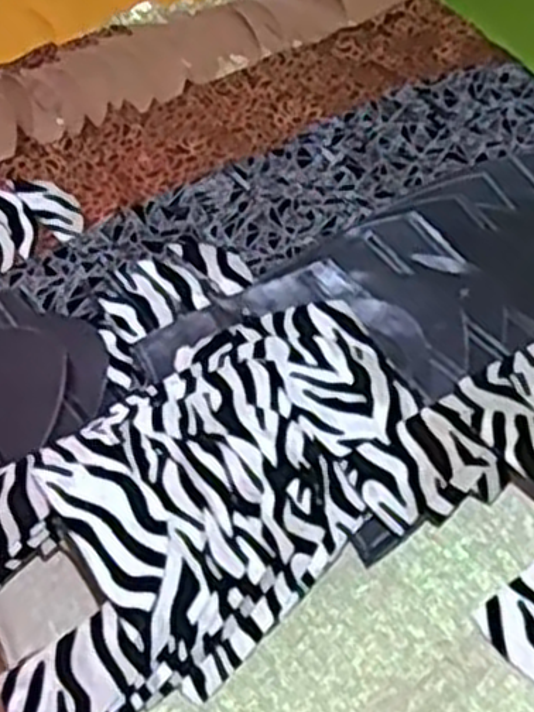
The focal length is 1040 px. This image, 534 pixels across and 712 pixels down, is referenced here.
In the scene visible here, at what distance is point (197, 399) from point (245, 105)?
12.32 inches

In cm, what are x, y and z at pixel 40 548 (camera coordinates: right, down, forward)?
(-13.1, 11.0, 60.7)

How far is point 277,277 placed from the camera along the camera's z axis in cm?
72.0

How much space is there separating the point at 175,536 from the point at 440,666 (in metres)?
0.157

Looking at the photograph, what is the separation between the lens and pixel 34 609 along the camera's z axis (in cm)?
60.6

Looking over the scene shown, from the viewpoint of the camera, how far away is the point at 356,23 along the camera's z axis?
936 mm

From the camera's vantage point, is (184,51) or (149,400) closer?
(149,400)

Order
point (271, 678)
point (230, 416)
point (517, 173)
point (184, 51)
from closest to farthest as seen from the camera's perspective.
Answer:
1. point (271, 678)
2. point (230, 416)
3. point (517, 173)
4. point (184, 51)

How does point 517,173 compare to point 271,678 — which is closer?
point 271,678

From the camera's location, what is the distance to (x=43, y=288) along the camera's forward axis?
721 mm

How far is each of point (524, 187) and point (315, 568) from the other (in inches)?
13.67

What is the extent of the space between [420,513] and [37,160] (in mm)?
409

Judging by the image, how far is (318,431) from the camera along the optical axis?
65.3 centimetres

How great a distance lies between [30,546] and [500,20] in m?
0.617

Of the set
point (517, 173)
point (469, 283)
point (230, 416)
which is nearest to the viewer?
point (230, 416)

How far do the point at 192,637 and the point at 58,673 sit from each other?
7.3 centimetres

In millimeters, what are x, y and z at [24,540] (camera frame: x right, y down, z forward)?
(-139, 105, 603)

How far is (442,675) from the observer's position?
588mm

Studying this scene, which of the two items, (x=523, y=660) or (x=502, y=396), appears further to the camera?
(x=502, y=396)

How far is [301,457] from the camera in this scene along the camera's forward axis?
2.109 feet

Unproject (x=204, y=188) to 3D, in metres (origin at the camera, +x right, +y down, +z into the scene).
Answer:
(-0.048, -0.129, 0.791)

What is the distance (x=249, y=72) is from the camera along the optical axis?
0.874 m

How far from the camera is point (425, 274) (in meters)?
0.725
